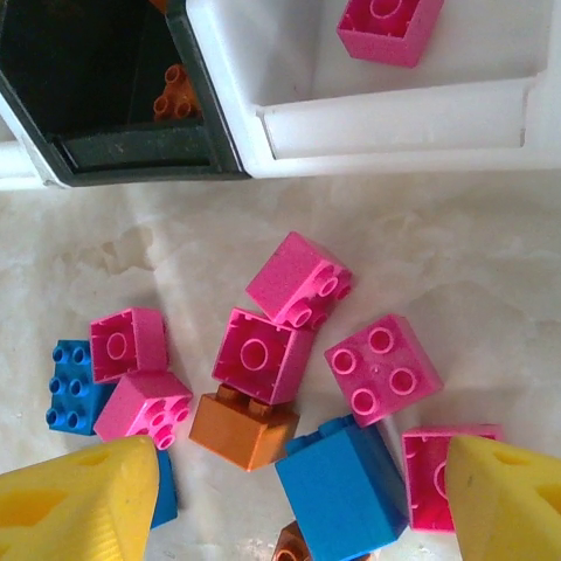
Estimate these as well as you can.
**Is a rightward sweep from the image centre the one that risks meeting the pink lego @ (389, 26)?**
yes

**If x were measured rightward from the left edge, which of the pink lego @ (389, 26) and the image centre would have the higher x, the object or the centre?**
the object

